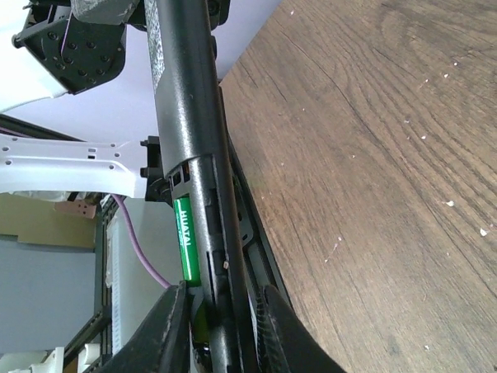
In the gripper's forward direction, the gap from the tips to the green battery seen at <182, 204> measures 0.7 cm.
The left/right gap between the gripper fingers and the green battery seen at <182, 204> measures 1.5 cm left.
